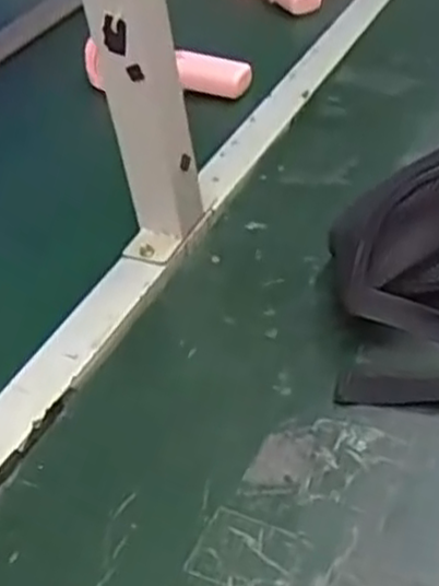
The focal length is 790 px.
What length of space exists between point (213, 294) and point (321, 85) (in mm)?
289

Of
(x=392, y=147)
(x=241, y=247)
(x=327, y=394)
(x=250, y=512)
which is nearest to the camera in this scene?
(x=250, y=512)

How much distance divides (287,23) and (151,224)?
43.5 centimetres

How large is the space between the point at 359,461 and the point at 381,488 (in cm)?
2.5

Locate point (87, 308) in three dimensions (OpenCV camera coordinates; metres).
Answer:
(-0.094, 0.013, 0.584)

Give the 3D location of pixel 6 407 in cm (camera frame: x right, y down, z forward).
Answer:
(-13.8, 7.5, 52.0)

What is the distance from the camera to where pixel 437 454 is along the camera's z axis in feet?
1.48

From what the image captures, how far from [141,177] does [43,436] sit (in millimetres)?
217

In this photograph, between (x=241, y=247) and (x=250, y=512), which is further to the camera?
(x=241, y=247)

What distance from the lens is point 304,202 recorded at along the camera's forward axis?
2.221 ft

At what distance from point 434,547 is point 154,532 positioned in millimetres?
158

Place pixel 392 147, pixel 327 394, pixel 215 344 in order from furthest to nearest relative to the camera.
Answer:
pixel 392 147
pixel 215 344
pixel 327 394

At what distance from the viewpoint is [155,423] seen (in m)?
0.51

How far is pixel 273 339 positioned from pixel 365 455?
0.402 ft

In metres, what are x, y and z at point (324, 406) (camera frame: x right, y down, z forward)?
(0.068, 0.073, 0.500)

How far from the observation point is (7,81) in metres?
0.77

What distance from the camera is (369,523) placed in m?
0.42

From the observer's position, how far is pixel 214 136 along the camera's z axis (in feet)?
2.77

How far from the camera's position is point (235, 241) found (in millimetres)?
648

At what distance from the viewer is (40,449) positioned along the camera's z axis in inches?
19.67

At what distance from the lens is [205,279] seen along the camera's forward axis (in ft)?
2.02

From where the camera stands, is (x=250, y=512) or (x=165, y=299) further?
(x=165, y=299)

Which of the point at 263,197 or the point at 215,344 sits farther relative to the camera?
the point at 263,197
